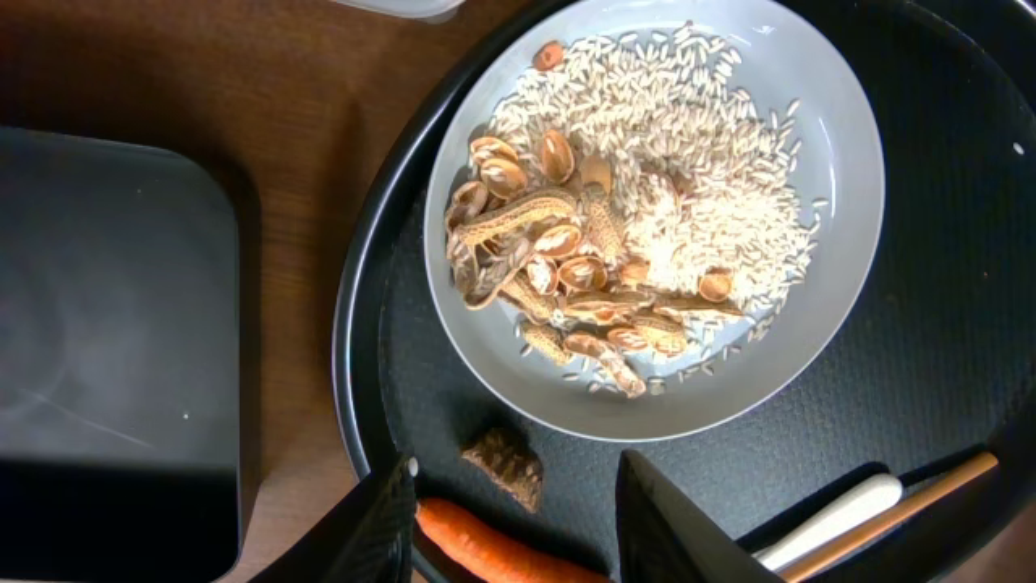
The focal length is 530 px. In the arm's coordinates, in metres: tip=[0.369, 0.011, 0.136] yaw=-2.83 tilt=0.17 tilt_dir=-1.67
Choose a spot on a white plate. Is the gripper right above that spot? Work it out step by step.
White plate: at (793, 67)
Spot straight below the gripper: (496, 283)
Error right in the picture: about 0.116 m
Error up in the picture: about 0.085 m
Picture right, in the arm's axes = (cos(yaw), sin(yaw)) = (cos(-2.83), sin(-2.83)) = (-0.952, -0.307)
Picture up, in the arm's axes = (-sin(yaw), cos(yaw)) = (0.307, -0.952)
Move = error right * picture right + error up * picture up = 0.116 * (-0.952, -0.307) + 0.085 * (0.307, -0.952) = (-0.084, -0.117) m
Target = tip + move = (0.369, 0.011) + (-0.084, -0.117) = (0.285, -0.106) m
Distance to move = sqrt((-0.084)^2 + (-0.117)^2) = 0.144 m
Lined up (within 0.02 m)? 0.144 >= 0.02, so no
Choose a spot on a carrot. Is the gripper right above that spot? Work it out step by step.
Carrot: at (515, 557)
Spot straight below the gripper: (496, 283)
Error right in the picture: about 0.009 m
Error up in the picture: about -0.147 m
Picture right, in the arm's axes = (cos(yaw), sin(yaw)) = (cos(-2.83), sin(-2.83)) = (-0.952, -0.307)
Picture up, in the arm's axes = (-sin(yaw), cos(yaw)) = (0.307, -0.952)
Move = error right * picture right + error up * picture up = 0.009 * (-0.952, -0.307) + (-0.147) * (0.307, -0.952) = (-0.054, 0.137) m
Target = tip + move = (0.369, 0.011) + (-0.054, 0.137) = (0.315, 0.148) m
Distance to move = sqrt((-0.054)^2 + 0.137^2) = 0.147 m
Lined up (within 0.02 m)? 0.147 >= 0.02, so no
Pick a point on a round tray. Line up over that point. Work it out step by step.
Round tray: at (915, 391)
Spot straight below the gripper: (496, 283)
Error right in the picture: about 0.215 m
Error up in the picture: about -0.065 m
Picture right, in the arm's axes = (cos(yaw), sin(yaw)) = (cos(-2.83), sin(-2.83)) = (-0.952, -0.307)
Picture up, in the arm's axes = (-sin(yaw), cos(yaw)) = (0.307, -0.952)
Move = error right * picture right + error up * picture up = 0.215 * (-0.952, -0.307) + (-0.065) * (0.307, -0.952) = (-0.225, -0.004) m
Target = tip + move = (0.369, 0.011) + (-0.225, -0.004) = (0.144, 0.007) m
Distance to move = sqrt((-0.225)^2 + (-0.004)^2) = 0.225 m
Lined up before moving (within 0.02 m)? 0.225 >= 0.02, so no
